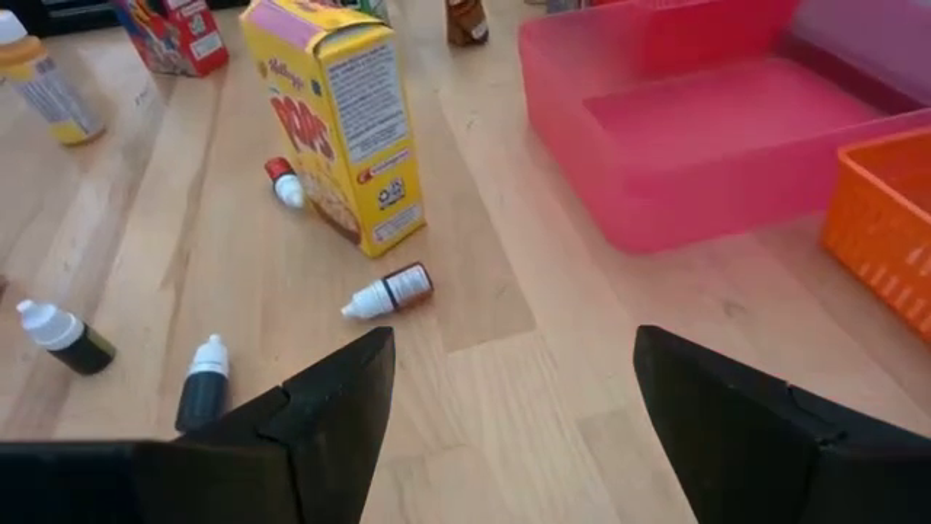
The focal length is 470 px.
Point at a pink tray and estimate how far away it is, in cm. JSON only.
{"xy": [696, 104], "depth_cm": 36.5}
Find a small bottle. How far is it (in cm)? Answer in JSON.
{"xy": [402, 288], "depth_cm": 24.2}
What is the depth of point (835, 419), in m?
0.06
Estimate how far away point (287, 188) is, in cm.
30.7
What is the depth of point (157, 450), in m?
0.04
